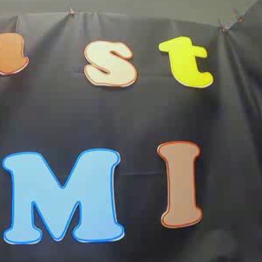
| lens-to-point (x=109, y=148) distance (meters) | 0.848 |
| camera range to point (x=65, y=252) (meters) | 0.702 |
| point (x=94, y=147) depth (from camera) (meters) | 0.839 |
